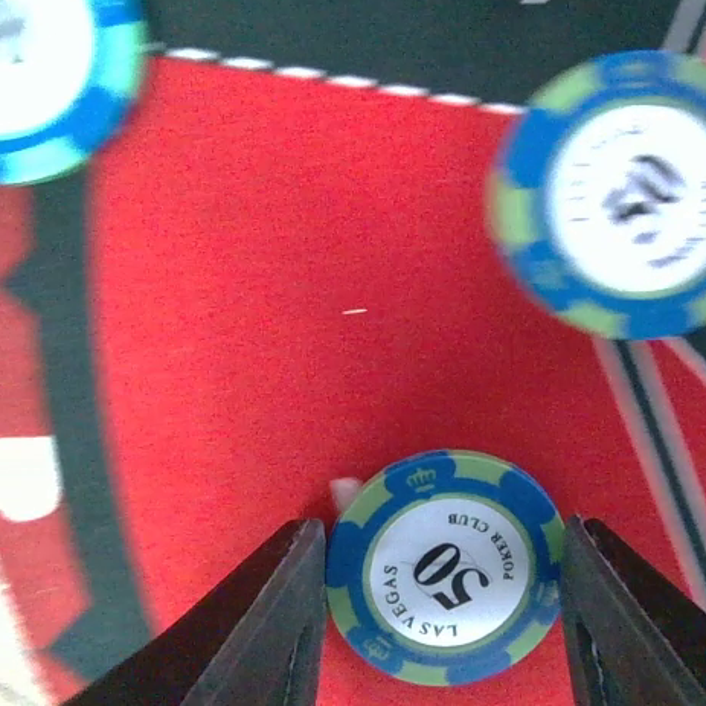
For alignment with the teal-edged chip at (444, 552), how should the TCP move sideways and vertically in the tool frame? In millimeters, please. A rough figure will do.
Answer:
Right: 0 mm and up: 2 mm.
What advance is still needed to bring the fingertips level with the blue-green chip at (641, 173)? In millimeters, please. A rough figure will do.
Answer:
13 mm.
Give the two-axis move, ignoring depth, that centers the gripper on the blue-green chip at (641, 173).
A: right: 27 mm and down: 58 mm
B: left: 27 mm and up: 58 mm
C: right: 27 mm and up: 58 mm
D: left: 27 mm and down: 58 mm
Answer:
C
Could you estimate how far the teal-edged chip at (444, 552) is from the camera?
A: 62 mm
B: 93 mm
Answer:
B
